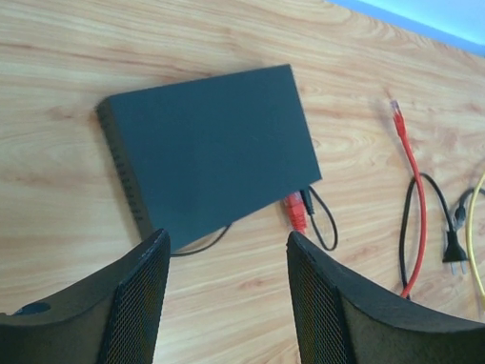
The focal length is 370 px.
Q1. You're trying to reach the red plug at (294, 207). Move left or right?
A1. Right, I think.

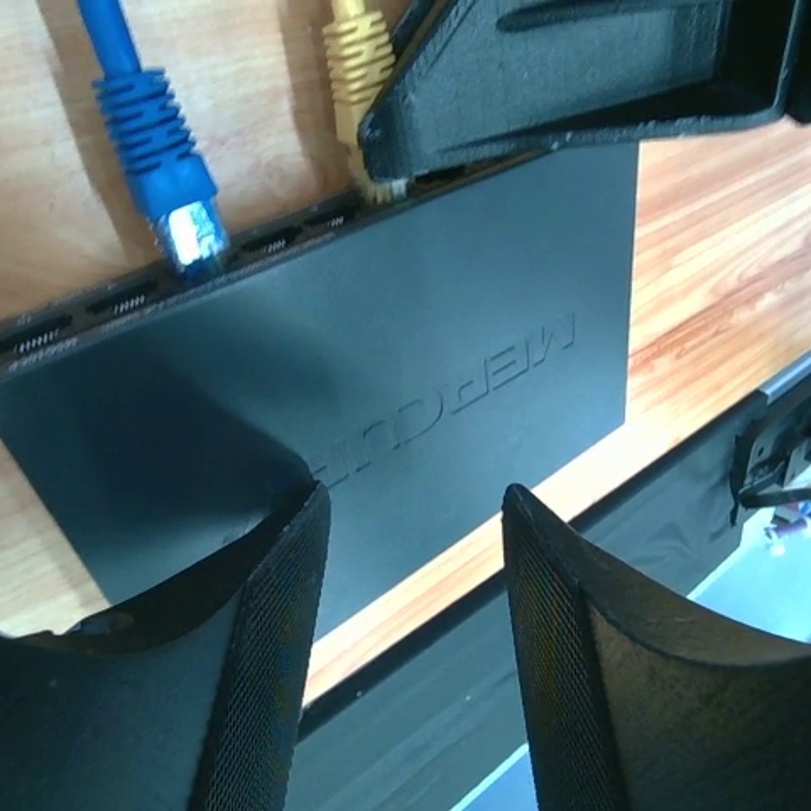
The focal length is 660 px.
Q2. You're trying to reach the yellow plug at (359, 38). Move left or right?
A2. Left, I think.

